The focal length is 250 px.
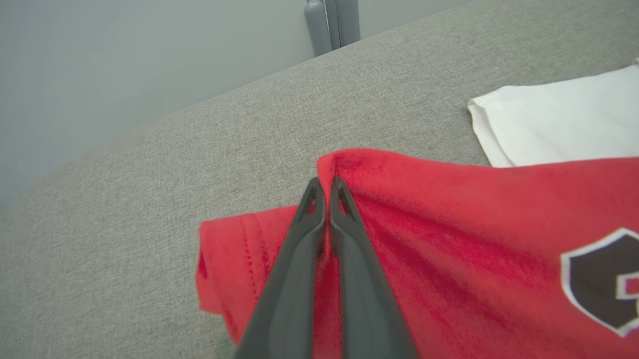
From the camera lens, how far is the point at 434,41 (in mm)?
208

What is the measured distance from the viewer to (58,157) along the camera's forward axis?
0.533 meters

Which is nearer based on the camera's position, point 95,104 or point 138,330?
point 138,330

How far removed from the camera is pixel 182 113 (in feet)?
0.725

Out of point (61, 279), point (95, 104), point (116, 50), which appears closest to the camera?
point (61, 279)

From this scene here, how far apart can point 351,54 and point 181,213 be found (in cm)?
19.0

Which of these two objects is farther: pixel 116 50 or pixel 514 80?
pixel 116 50

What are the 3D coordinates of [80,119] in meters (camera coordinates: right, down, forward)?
(-0.492, -0.107, 0.482)

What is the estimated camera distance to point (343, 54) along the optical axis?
220 millimetres

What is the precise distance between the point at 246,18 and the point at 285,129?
0.365 meters

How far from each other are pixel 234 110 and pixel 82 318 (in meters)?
0.181

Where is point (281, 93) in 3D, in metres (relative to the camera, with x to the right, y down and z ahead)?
(-0.032, -0.066, 0.207)

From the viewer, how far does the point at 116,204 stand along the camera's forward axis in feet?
0.606

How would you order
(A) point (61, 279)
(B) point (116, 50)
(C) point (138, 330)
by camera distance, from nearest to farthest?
(C) point (138, 330), (A) point (61, 279), (B) point (116, 50)

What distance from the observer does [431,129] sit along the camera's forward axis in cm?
16.4

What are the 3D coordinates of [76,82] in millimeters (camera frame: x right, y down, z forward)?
(-441, -162, 422)

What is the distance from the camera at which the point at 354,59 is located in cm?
21.4

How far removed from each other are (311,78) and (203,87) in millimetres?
404

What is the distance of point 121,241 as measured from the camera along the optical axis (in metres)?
0.169

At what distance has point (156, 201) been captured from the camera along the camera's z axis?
0.584 feet

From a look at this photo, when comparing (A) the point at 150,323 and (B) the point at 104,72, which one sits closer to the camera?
(A) the point at 150,323

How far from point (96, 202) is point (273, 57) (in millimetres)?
431

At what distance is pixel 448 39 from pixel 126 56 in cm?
50.7
